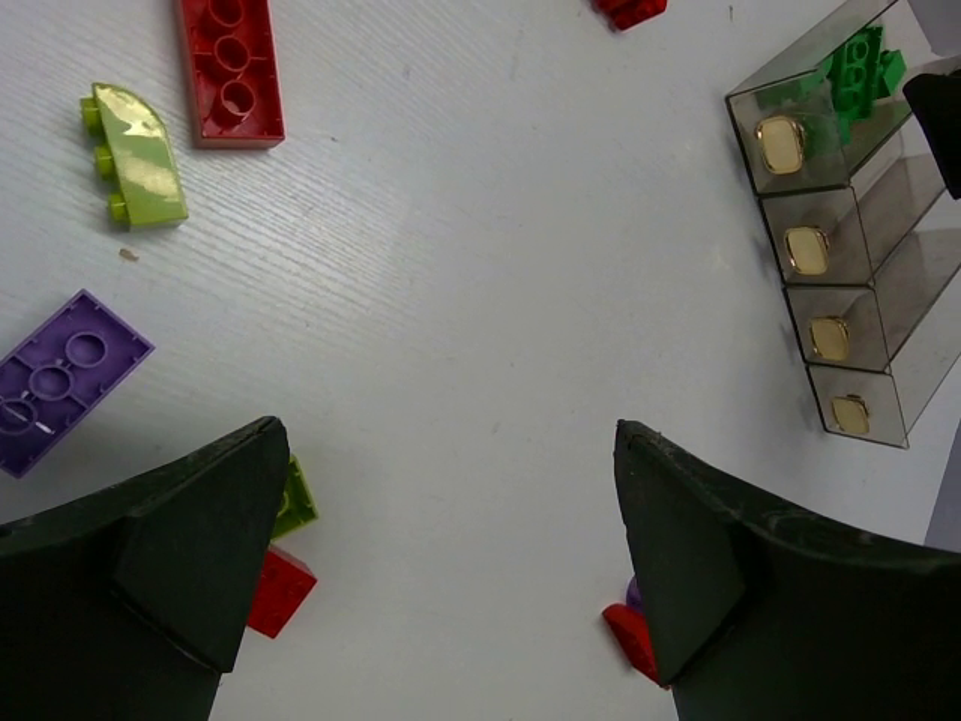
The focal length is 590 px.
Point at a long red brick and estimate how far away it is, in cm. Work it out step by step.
Position in the image: (230, 68)
Edge pixels: (184, 79), (277, 67)
Apparent span = sqrt((277 - 184)**2 + (79 - 67)**2) = 94 px
Actual span ~ 3.5 cm
Distance = focal length * actual span / apparent span = 590 * 3.5 / 94 = 22.0 cm
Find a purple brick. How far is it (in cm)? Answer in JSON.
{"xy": [60, 383], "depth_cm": 20.9}
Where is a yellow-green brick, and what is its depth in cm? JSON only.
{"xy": [140, 155], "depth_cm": 20.4}
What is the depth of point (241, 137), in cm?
23.0
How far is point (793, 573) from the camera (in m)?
0.065
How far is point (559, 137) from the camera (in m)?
0.336
